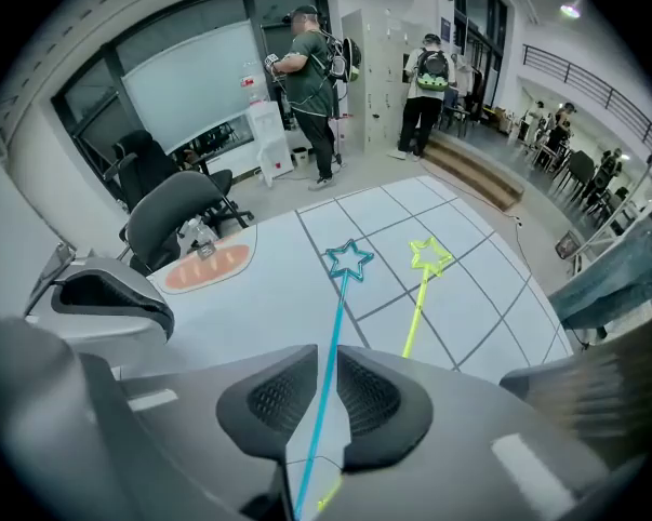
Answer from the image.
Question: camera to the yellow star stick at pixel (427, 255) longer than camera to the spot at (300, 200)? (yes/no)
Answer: No

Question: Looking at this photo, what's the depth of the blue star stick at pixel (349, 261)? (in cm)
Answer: Roughly 15.2 cm.

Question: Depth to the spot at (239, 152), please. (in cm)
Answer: It's about 179.0 cm away.

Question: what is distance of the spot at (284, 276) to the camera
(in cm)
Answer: Maybe 15.2 cm.

